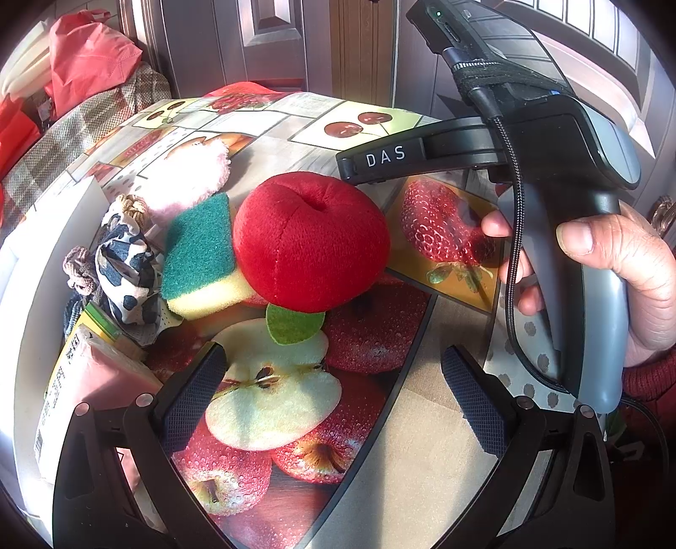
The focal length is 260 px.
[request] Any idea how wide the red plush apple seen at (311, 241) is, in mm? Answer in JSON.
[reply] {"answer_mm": 63}
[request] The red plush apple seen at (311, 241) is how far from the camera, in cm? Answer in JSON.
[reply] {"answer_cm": 8.8}
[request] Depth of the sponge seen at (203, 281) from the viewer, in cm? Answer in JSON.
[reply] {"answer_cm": 10.0}
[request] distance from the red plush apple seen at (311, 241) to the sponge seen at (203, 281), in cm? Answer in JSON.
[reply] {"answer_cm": 5.1}
